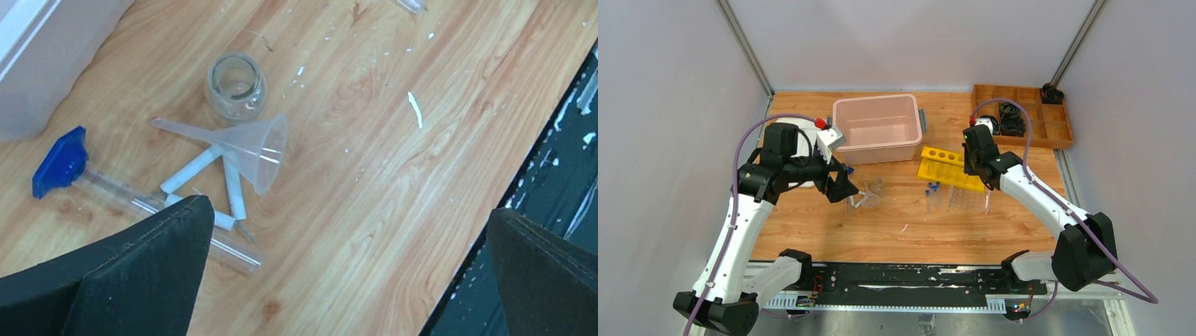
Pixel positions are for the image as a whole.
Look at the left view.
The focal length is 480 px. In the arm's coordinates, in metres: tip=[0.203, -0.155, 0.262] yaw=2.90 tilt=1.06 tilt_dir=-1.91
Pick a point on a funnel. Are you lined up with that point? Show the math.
Funnel: pixel (253, 150)
Going straight down, the gripper lands at: (297, 226)
Gap right in the image ≈ -0.037 m
Gap up in the image ≈ 0.056 m
Image right, in the arm's axes = (cos(yaw), sin(yaw)) = (cos(2.90), sin(2.90)) = (-0.971, 0.239)
Image up, in the arm's axes = (-sin(yaw), cos(yaw)) = (-0.239, -0.971)
Move = gap right · image right + gap up · image up = -0.037 · (-0.971, 0.239) + 0.056 · (-0.239, -0.971) = (0.023, -0.063) m
New position = tip + move = (0.203, -0.155) + (0.023, -0.063) = (0.226, -0.218) m
Distance to move = √(0.023² + (-0.063)²) = 0.067 m
Lined up (within 0.02 m)? 0.067 ≥ 0.02, so no
